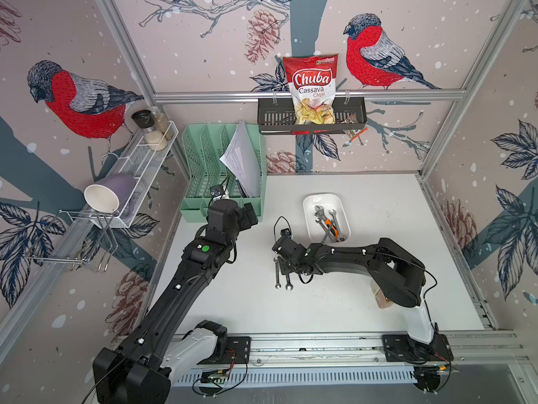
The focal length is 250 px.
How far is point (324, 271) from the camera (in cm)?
65.5
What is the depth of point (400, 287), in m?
0.50
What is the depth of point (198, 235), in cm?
57.9
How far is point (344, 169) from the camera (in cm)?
127.3
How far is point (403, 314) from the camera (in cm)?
59.5
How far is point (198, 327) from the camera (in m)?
0.65
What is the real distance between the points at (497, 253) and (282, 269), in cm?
73.6
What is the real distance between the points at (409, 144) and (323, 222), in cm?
58.0
